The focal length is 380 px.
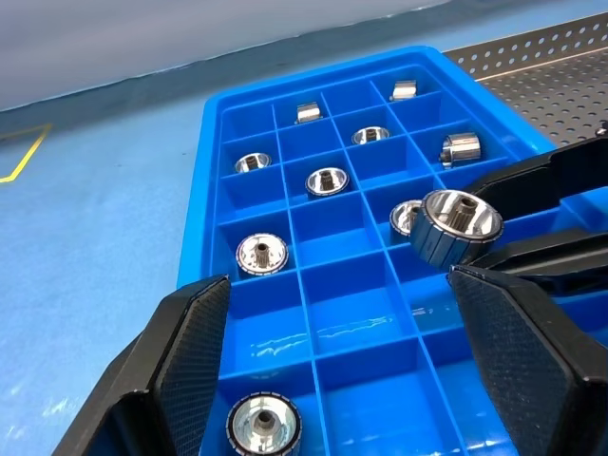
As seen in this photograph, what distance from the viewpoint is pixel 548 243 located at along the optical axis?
0.440ft

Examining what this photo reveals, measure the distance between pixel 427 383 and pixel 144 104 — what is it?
520 mm

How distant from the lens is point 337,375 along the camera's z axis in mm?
191

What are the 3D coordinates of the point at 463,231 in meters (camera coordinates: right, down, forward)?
(0.064, 0.000, 0.153)

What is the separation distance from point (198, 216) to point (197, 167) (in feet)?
0.200

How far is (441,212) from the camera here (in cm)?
16.0

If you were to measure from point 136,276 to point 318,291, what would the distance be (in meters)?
0.159

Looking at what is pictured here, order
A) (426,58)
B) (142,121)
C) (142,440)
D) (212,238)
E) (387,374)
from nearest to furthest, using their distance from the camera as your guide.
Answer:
(142,440), (387,374), (212,238), (426,58), (142,121)

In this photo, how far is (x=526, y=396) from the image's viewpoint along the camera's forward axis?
0.071 metres

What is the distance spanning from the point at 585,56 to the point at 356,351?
42.9 cm

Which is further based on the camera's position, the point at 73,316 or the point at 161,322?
the point at 73,316

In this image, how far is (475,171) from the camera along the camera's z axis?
24.7 cm

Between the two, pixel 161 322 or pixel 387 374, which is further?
pixel 387 374

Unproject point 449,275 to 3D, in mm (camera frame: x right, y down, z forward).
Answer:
(43, 14, 111)

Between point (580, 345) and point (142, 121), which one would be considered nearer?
point (580, 345)

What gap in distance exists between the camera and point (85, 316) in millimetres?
280

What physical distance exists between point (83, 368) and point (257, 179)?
181 millimetres

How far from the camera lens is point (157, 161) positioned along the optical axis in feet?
1.355

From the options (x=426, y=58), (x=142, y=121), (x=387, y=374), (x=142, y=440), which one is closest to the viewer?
(x=142, y=440)

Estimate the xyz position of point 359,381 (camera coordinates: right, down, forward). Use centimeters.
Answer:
(2.8, 8.0, 19.7)

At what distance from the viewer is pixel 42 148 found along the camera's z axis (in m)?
0.505

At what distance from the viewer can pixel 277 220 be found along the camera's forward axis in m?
0.255

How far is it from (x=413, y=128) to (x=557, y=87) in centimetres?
15.8
